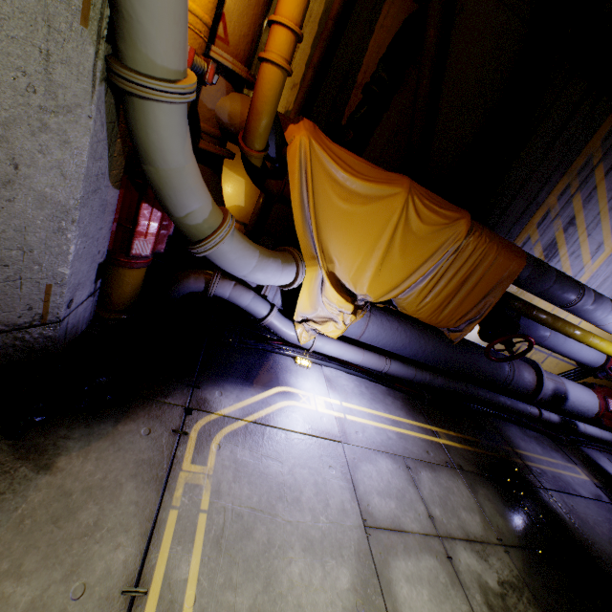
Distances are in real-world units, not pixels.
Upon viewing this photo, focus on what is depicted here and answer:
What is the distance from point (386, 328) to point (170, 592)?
3751 mm

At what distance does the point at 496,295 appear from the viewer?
4516mm

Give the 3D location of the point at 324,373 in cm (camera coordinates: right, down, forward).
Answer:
(24, 86, 392)

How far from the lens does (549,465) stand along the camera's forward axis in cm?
448

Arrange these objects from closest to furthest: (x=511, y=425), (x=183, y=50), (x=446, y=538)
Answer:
(x=183, y=50), (x=446, y=538), (x=511, y=425)

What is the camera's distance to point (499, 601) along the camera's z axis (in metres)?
2.30

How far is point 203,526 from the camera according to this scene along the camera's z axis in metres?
1.87

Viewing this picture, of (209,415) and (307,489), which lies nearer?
(307,489)

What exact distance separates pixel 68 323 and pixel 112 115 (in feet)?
5.10

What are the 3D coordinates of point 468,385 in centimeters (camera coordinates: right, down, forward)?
(257, 127, 486)

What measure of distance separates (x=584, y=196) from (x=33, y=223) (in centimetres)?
749

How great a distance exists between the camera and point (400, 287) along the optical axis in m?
4.27

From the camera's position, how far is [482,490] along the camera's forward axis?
3.32 metres

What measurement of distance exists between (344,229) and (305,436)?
2330 mm

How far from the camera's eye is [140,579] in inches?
60.9

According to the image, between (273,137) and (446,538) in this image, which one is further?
(273,137)

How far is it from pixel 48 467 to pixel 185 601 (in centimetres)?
107

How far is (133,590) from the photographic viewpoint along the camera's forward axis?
1519 mm

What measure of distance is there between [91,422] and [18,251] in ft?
3.85

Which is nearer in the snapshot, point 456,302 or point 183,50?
point 183,50

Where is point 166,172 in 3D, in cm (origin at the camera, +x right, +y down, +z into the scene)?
(-92, -88, 203)

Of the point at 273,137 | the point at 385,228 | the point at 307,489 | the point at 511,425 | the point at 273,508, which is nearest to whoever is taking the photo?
the point at 273,508

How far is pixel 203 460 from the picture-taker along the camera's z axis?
2221 millimetres
